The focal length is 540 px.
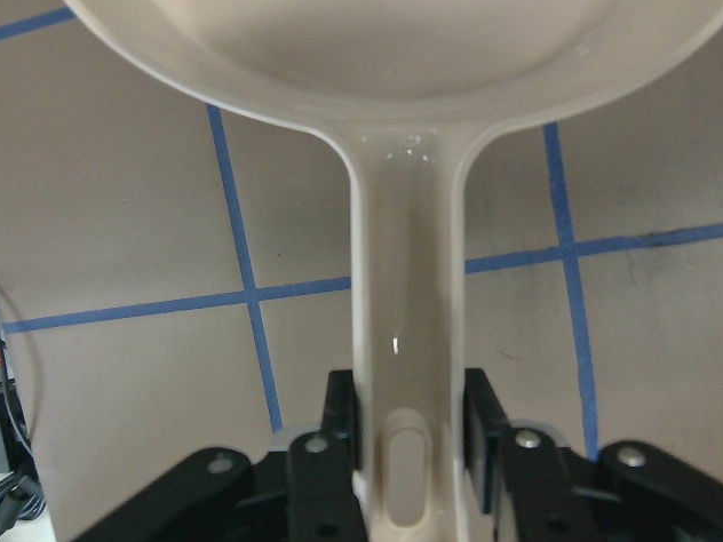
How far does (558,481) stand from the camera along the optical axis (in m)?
0.094

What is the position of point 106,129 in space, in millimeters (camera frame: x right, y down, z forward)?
(-202, -112, 427)

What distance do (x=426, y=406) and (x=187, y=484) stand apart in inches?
2.64

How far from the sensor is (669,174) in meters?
0.351

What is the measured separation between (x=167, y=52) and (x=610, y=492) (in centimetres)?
16.0

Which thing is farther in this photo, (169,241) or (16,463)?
(16,463)

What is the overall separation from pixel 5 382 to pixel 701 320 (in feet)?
1.901

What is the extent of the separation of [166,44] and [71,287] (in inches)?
14.05

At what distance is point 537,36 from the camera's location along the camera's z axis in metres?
0.190

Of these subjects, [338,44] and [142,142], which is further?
[142,142]

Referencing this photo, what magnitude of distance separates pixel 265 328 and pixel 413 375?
29.4 cm

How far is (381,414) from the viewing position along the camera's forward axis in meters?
0.144

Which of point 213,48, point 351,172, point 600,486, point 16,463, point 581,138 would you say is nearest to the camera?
point 600,486

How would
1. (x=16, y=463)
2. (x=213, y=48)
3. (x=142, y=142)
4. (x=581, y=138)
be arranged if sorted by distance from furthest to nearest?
(x=16, y=463)
(x=142, y=142)
(x=581, y=138)
(x=213, y=48)

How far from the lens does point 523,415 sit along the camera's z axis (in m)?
0.394

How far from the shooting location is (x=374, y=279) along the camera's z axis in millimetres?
145

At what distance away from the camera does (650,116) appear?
0.348 meters

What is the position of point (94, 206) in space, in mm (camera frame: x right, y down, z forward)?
(-218, -53, 439)

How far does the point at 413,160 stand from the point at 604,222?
26.3cm

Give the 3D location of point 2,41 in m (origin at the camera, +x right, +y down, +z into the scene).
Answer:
(-0.290, -0.186, 0.434)

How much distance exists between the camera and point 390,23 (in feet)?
0.620

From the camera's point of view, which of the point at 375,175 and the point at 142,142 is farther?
the point at 142,142

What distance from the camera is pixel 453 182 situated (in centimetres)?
14.2
